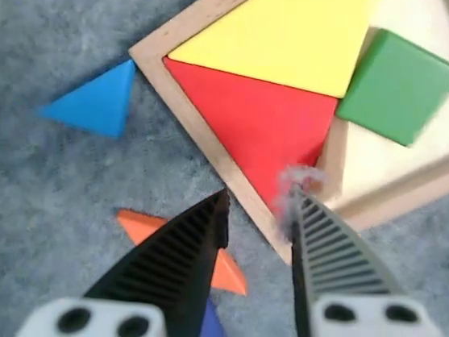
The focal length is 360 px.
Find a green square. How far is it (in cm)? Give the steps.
Location: (401, 82)
Endpoints: (378, 132), (421, 48)
Span in the image = √((421 − 378)² + (132 − 48)²) = 94 px
Physical span ≈ 3.4 cm
Distance from the camera = focal length × physical span / span in the image = 360 × 3.4 / 94 = 13.0 cm
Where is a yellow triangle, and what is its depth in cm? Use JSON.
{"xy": [296, 35], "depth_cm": 13.0}
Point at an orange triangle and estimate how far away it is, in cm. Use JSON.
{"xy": [140, 226], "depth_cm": 17.3}
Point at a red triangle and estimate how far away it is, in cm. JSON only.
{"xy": [271, 126], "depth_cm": 14.6}
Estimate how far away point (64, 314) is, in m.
0.072
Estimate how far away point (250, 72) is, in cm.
13.7
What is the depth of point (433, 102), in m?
0.137
